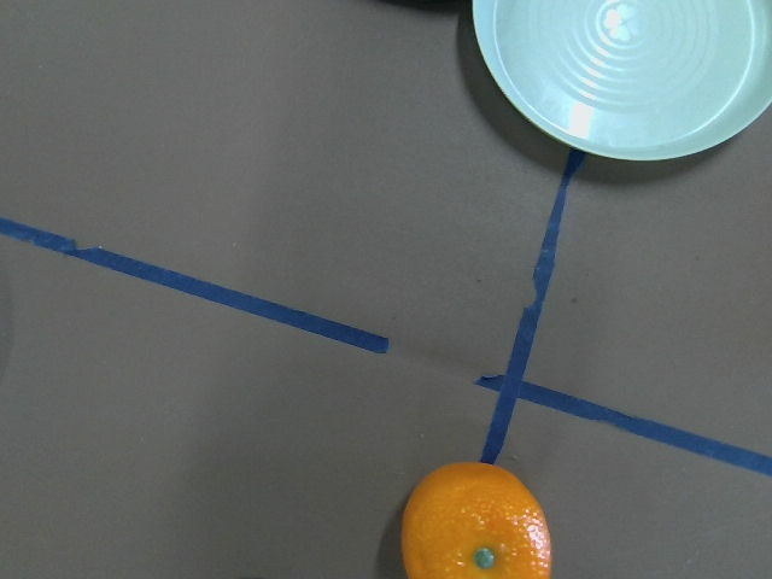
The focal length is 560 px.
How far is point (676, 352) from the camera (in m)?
0.298
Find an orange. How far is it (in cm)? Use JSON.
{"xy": [473, 521], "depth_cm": 24.9}
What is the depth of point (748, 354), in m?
0.297
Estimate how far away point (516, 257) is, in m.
0.305
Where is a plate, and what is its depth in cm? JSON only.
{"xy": [631, 79], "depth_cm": 31.3}
